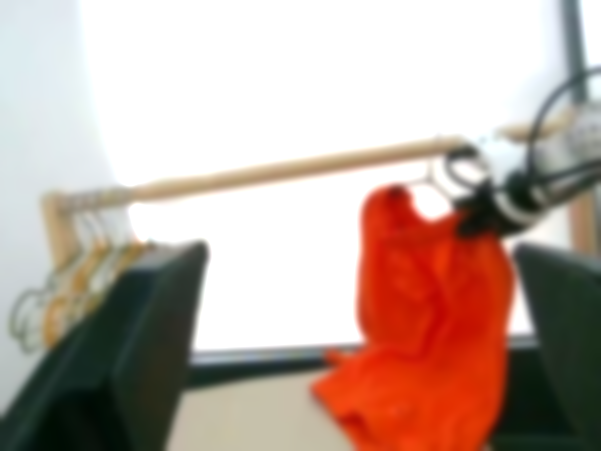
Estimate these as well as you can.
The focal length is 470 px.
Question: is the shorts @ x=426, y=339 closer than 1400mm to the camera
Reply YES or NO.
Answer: YES

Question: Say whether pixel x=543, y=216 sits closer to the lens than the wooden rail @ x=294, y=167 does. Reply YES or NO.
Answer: YES

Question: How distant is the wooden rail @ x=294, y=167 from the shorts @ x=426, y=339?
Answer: 349mm

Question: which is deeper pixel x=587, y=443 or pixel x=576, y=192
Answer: Pixel x=576, y=192

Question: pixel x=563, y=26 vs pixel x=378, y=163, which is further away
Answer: Pixel x=563, y=26

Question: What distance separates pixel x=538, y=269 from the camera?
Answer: 97mm

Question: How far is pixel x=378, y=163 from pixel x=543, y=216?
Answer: 289mm

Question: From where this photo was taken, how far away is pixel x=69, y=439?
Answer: 62mm

